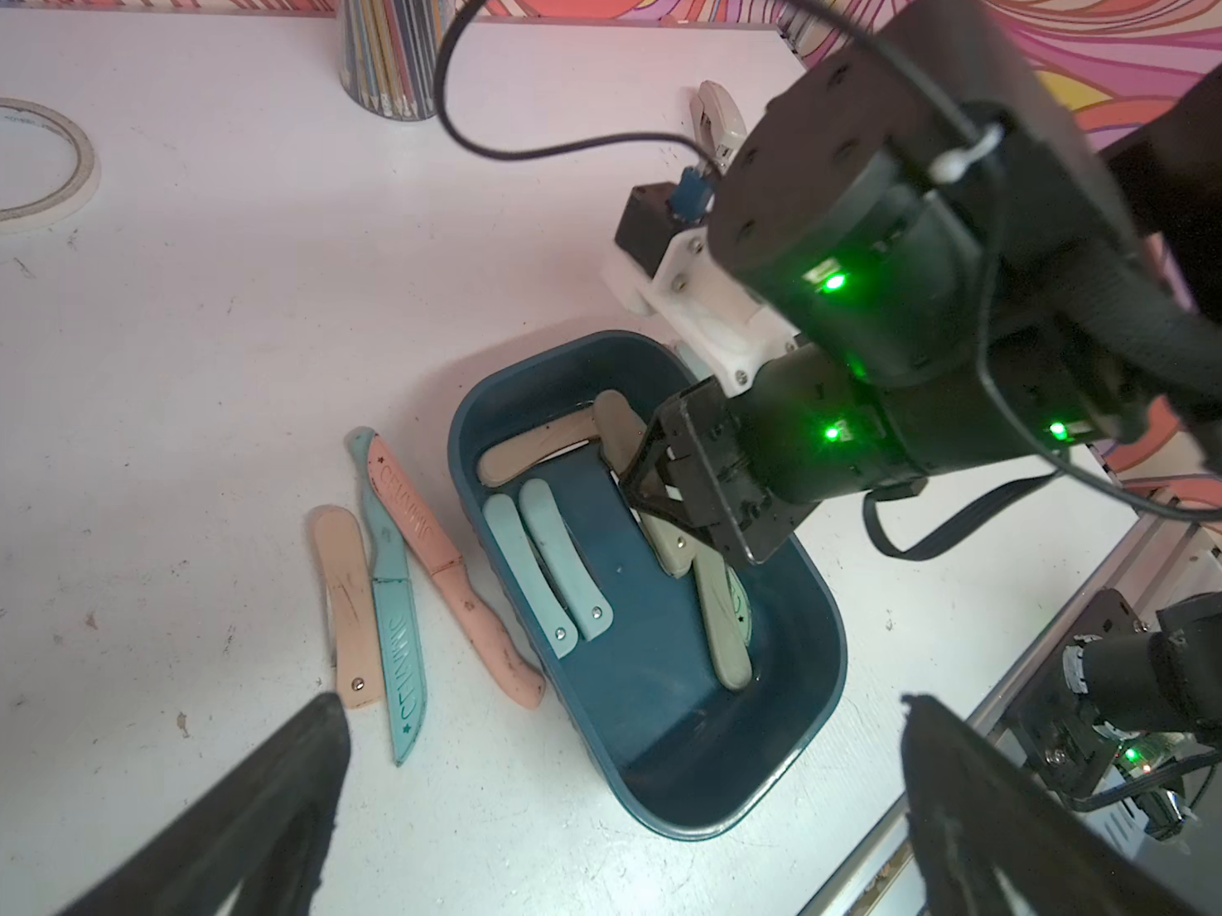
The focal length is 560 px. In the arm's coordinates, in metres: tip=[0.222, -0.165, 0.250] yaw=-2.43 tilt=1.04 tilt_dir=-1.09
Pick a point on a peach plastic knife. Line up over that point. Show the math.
Peach plastic knife: at (429, 545)
Where the gripper would land: (453, 749)
Gap right in the picture ≈ -0.027 m
Gap up in the picture ≈ 0.092 m
Picture right, in the arm's axes = (cos(yaw), sin(yaw)) = (cos(-2.43), sin(-2.43)) = (-0.757, -0.653)
Picture up, in the arm's axes = (-sin(yaw), cos(yaw)) = (0.653, -0.757)
Move = gap right × picture right + gap up × picture up = -0.027 × (-0.757, -0.653) + 0.092 × (0.653, -0.757) = (0.081, -0.052) m
Goal = tip + move = (0.222, -0.165) + (0.081, -0.052) = (0.303, -0.217) m
Length of the move = √(0.081² + (-0.052)²) = 0.096 m
Lined up before moving (within 0.02 m)? 0.096 ≥ 0.02, so no
